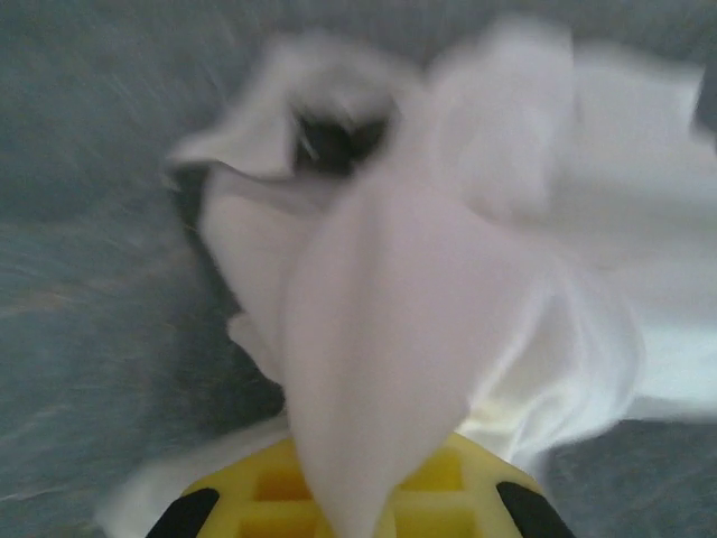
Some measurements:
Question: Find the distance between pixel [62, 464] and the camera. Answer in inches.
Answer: About 7.7 inches

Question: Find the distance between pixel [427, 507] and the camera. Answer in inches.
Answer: About 2.4 inches

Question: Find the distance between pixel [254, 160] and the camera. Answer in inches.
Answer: About 9.3 inches

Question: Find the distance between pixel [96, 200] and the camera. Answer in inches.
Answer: About 8.3 inches

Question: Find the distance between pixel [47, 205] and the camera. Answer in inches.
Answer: About 8.0 inches

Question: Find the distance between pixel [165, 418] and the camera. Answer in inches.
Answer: About 8.2 inches

